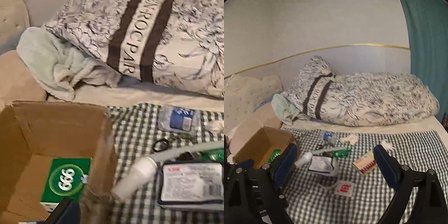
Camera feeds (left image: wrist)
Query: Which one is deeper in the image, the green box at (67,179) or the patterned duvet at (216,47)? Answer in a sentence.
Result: From the camera's viewpoint, the farther of the patterned duvet at (216,47) and the green box at (67,179) is the patterned duvet.
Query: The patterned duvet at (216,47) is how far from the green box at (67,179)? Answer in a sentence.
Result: Going straight from the green box at (67,179) to the patterned duvet at (216,47) covers 48.6 centimeters.
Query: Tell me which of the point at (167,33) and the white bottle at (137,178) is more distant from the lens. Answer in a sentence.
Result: Of the two, the point at (167,33) and the white bottle at (137,178), the farther is the point at (167,33).
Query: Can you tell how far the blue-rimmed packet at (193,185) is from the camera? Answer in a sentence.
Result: The distance from the camera to the blue-rimmed packet at (193,185) is 32.9 centimeters.
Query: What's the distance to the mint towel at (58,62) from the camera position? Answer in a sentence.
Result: The distance from the camera to the mint towel at (58,62) is 70.6 centimeters.
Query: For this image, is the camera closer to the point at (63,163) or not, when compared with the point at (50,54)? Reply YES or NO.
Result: YES
